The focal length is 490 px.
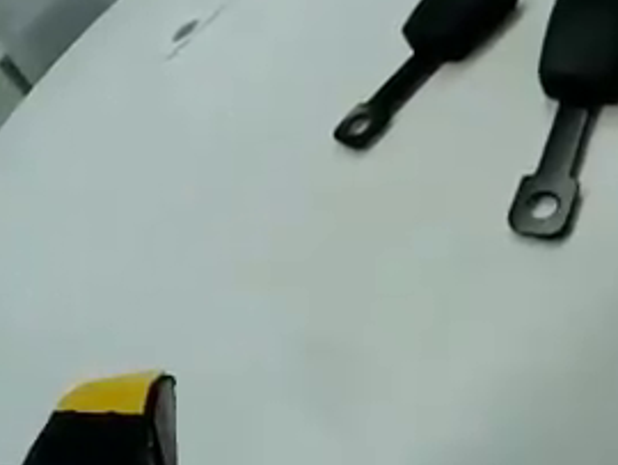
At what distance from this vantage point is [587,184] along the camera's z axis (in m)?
0.19

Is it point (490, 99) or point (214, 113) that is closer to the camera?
point (490, 99)

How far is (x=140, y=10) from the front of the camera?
27.63 inches

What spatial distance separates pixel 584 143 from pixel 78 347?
349mm

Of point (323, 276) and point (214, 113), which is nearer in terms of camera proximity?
point (323, 276)

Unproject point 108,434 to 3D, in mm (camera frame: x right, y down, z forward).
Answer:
(-41, 40, 83)

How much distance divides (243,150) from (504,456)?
0.829 feet

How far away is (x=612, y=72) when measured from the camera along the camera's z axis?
0.623ft

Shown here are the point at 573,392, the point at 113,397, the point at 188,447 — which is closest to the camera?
the point at 113,397

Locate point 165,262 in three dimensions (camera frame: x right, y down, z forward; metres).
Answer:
(-0.096, 0.022, 0.316)

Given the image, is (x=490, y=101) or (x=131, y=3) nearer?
(x=490, y=101)

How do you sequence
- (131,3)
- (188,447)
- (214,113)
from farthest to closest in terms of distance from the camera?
(131,3), (214,113), (188,447)

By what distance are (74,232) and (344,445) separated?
321 millimetres

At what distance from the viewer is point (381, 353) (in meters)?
0.21

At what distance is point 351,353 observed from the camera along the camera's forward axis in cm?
21.5

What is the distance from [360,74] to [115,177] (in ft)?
0.80

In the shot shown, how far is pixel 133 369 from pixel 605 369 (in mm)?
255

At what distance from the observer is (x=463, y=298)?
0.652ft

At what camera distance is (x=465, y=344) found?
0.617 feet

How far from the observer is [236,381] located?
0.24 m

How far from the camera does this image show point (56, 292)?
376 mm

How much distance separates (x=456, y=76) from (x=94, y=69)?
573 mm

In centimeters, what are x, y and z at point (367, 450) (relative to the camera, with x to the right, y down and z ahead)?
(1.9, 9.1, 18.8)
